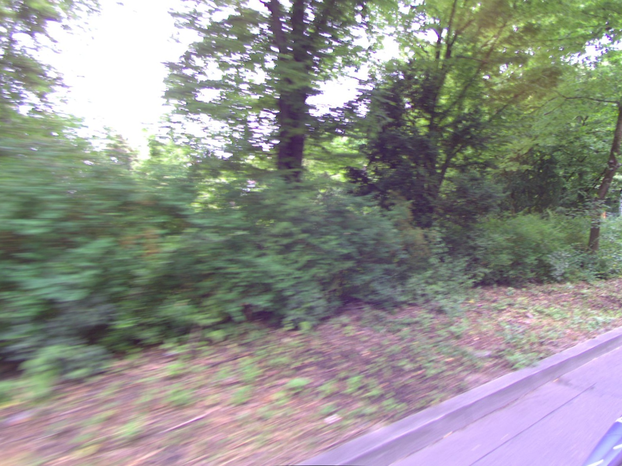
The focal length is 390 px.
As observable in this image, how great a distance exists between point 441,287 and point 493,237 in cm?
274

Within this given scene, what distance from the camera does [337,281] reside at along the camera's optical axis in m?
5.51

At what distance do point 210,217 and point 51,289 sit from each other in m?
1.64

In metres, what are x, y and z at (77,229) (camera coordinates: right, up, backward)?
(-2.07, 0.03, -3.49)

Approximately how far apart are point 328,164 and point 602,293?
20.9 ft

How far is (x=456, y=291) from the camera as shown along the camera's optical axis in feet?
23.0

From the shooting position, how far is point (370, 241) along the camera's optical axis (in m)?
5.55

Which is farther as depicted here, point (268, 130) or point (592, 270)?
point (592, 270)

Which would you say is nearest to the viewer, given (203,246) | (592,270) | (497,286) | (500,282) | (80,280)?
(80,280)

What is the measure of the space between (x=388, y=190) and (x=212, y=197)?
4955mm

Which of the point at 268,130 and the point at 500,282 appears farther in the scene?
the point at 500,282

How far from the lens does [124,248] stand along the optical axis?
3.70 meters

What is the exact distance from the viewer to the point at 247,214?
4979 mm

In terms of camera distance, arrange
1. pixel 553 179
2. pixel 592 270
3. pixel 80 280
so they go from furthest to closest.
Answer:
pixel 553 179, pixel 592 270, pixel 80 280

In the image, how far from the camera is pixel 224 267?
423cm

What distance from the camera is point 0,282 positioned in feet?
10.2

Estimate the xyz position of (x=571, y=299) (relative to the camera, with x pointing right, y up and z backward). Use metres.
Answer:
(4.86, -1.20, -7.09)

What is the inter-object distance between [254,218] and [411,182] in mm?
3850

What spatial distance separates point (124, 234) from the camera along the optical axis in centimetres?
354

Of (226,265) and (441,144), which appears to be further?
(441,144)

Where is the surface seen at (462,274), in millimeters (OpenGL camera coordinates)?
(2872, -762, -7281)

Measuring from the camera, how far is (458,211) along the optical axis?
304 inches

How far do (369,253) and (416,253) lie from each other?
2917mm
